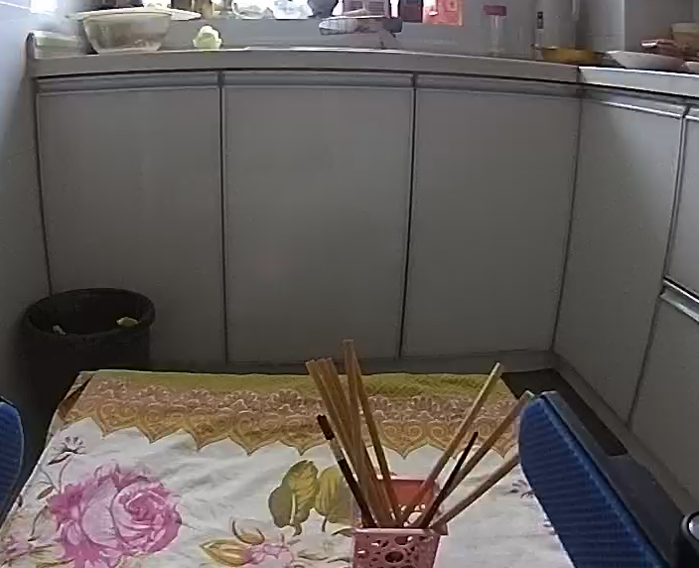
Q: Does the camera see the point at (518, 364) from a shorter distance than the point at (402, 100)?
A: no
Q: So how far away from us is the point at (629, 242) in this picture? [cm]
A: Roughly 115.9 cm from the viewpoint.
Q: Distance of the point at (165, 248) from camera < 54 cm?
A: no
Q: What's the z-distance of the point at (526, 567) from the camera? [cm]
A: I'd estimate 54.1 cm.
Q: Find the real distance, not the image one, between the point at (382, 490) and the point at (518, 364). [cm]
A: Just about 108.1 cm.
